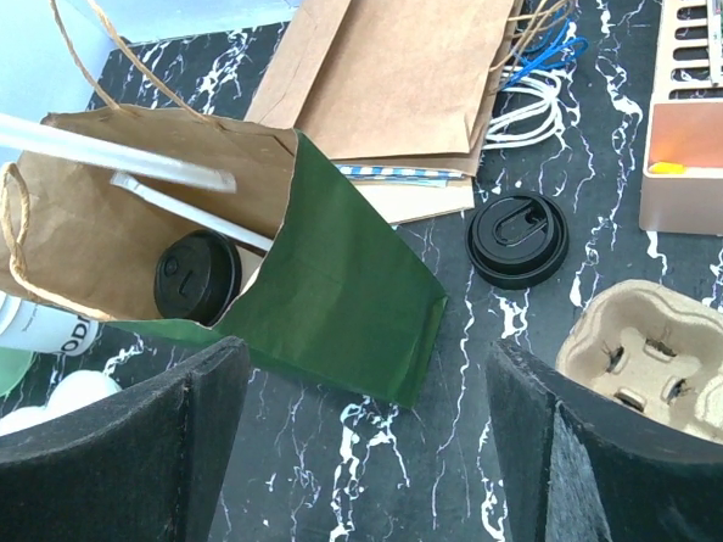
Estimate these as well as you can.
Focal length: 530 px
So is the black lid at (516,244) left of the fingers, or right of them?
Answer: Pretty sure it's right.
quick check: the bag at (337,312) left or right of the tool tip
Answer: Left, that's it.
